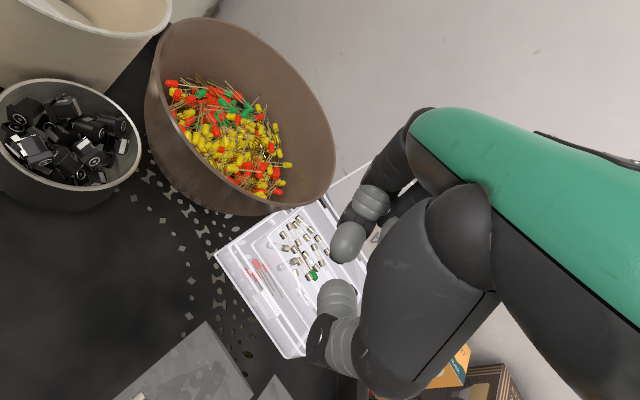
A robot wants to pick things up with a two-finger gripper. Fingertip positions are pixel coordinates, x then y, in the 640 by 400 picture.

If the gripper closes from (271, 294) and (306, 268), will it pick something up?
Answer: Yes

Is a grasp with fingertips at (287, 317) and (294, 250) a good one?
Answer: No

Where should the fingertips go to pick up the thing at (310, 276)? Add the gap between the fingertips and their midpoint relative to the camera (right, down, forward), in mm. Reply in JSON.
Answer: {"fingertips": [[280, 268], [302, 297]], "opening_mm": 31, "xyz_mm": [-24, 70, 295]}

